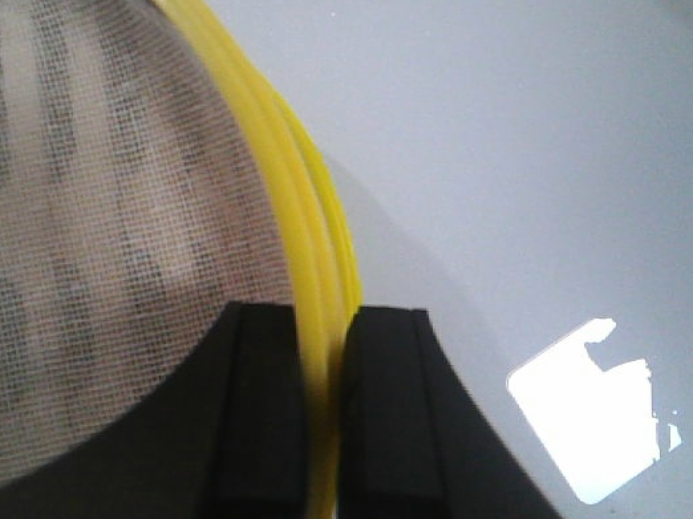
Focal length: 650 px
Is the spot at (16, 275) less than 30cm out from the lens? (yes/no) yes
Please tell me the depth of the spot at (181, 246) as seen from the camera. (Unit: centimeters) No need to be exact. 16cm
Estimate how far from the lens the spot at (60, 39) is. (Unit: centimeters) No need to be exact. 16cm
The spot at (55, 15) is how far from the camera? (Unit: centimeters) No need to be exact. 16cm
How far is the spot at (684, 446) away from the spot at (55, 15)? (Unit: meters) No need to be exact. 0.25m
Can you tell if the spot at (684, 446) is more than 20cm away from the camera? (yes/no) yes
